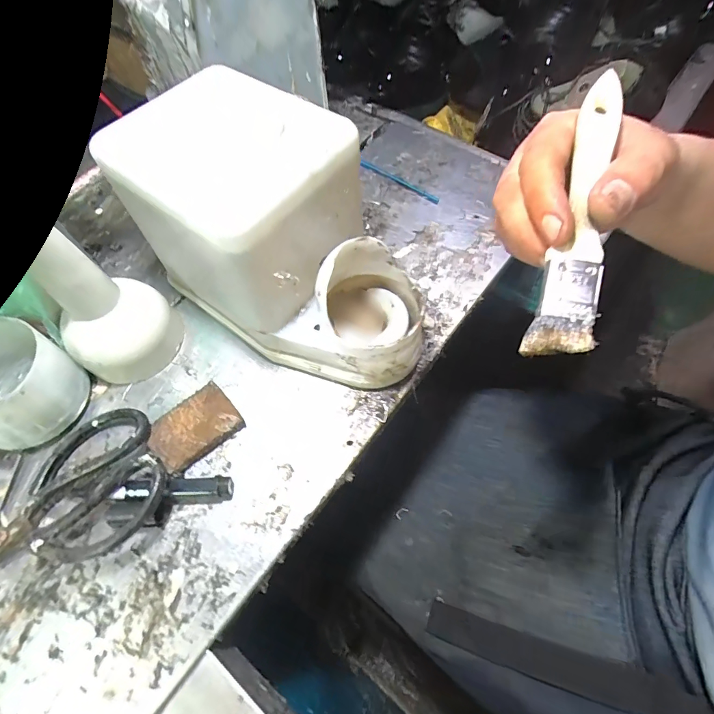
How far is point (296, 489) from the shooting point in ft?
1.016

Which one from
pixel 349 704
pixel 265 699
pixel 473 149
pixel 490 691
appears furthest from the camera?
pixel 349 704

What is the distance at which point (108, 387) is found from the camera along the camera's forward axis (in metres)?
0.354

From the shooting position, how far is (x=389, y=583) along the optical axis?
1.500 ft

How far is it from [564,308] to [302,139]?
20.3 centimetres

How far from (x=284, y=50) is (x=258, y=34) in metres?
0.033

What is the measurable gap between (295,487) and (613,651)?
0.303 metres

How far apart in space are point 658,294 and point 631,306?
71 millimetres

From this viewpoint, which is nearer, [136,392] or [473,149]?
[136,392]

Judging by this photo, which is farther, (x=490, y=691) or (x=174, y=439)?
(x=490, y=691)

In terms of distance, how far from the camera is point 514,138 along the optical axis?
1.816ft

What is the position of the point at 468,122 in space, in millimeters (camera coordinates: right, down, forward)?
(181, -381, 636)

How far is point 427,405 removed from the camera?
1.917ft

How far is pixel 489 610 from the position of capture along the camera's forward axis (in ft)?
1.296

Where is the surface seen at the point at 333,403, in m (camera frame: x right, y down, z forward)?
(-0.021, 0.041, 0.344)

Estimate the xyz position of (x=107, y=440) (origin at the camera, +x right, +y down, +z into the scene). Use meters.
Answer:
(-0.210, 0.070, 0.328)

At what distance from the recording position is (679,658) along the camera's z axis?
315 millimetres

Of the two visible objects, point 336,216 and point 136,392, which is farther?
point 136,392

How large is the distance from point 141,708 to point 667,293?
4.520 feet

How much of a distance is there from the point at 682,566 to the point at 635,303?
1002mm

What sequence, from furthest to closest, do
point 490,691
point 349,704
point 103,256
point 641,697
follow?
point 349,704
point 103,256
point 490,691
point 641,697

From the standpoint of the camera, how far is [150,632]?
10.48 inches

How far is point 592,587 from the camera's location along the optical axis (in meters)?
0.355
